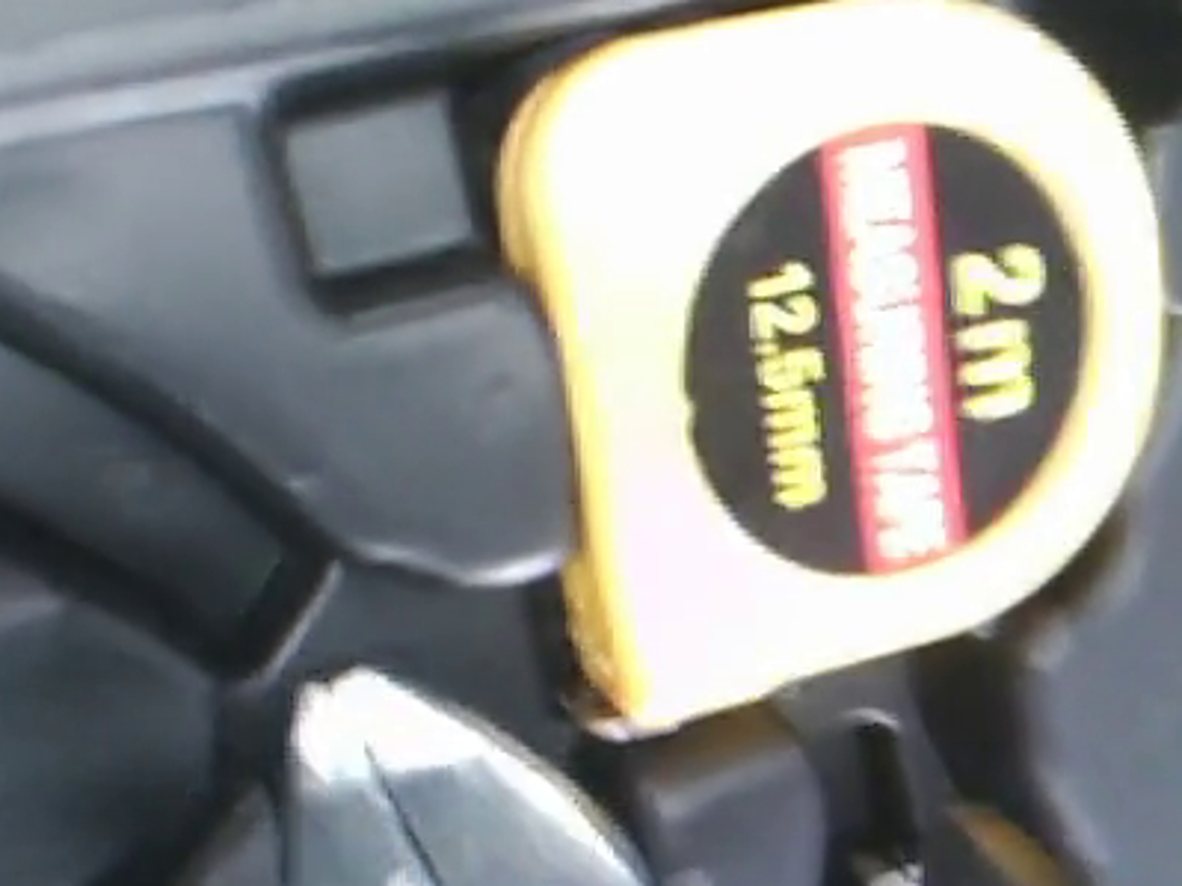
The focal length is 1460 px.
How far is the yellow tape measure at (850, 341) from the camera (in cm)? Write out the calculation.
Physical size ≈ 6.2 cm
Endpoints: (794, 9), (902, 649)
Apparent size = √((902 − 794)² + (649 − 9)²) = 649 px
Distance = focal length × physical size / apparent size = 1460 × 6.2 / 649 = 13.9 cm
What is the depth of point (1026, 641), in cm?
15.5
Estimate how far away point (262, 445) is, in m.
0.126
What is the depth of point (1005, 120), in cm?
13.7
